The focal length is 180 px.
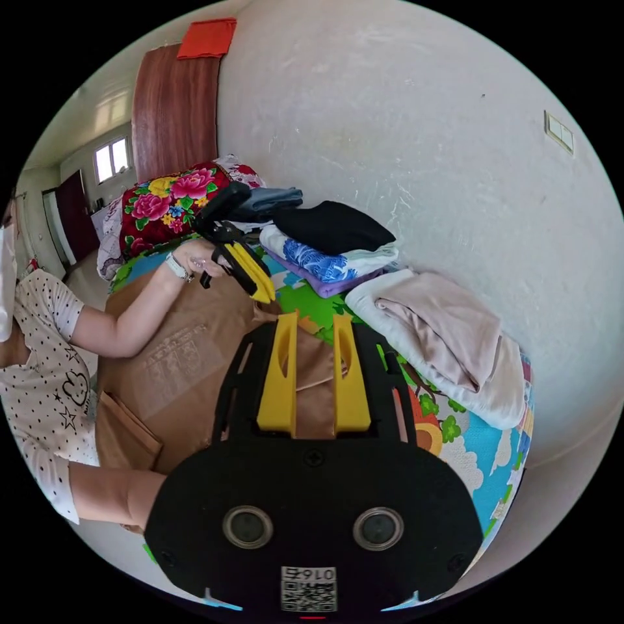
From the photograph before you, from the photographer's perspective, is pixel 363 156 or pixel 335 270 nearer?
pixel 335 270

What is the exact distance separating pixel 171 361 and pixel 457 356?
59.1 centimetres

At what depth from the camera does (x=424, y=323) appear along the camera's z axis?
1.078 feet

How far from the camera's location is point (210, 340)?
1.256 feet

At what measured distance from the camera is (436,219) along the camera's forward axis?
0.490m

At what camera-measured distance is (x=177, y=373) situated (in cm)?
31.5

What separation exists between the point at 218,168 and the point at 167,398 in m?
1.286

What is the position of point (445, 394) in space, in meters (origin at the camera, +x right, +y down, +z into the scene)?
(0.283, 0.165, 0.319)

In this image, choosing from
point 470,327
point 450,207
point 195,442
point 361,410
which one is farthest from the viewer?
point 450,207

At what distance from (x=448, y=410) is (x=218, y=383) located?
1.535ft

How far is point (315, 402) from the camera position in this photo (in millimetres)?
307

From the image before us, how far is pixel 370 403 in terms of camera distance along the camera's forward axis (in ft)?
0.216

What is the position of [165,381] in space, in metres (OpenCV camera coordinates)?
(-0.316, 0.133, 0.298)

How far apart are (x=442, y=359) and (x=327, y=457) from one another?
0.333 m

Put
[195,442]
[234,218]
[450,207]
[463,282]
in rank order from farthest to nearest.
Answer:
[234,218] → [463,282] → [450,207] → [195,442]

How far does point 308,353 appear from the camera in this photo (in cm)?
37.4

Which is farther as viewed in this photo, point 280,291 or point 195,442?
point 280,291

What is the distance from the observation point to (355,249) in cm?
44.4

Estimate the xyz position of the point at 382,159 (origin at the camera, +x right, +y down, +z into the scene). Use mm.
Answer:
(246, -577, 494)

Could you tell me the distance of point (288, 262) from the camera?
1.851 ft

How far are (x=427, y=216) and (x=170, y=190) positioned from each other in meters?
1.353

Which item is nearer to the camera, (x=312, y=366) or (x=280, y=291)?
(x=312, y=366)

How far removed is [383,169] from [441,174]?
0.217m
